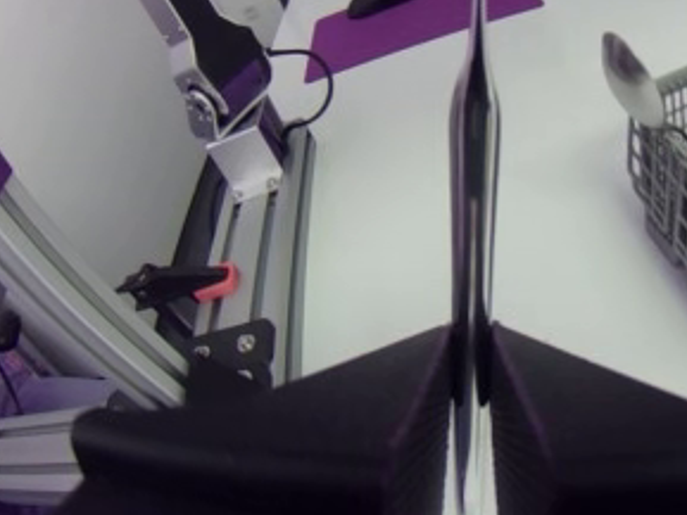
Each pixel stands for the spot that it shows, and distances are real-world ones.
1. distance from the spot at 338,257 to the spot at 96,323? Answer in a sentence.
A string stretched from the spot at 338,257 to the spot at 96,323 would measure 251 millimeters.
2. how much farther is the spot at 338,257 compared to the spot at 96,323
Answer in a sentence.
The range offset of the spot at 338,257 beyond the spot at 96,323 is 218 millimeters.
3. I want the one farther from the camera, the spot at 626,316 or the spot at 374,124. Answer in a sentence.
Seen from the camera, of the spot at 626,316 and the spot at 374,124 the further one is the spot at 374,124.
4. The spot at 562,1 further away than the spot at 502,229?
yes
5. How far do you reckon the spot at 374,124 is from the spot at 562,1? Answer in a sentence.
The spot at 562,1 lies at a distance from the spot at 374,124 of about 325 millimeters.
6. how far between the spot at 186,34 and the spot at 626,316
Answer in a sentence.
Taking depth into account, the spot at 186,34 and the spot at 626,316 are 404 millimeters apart.
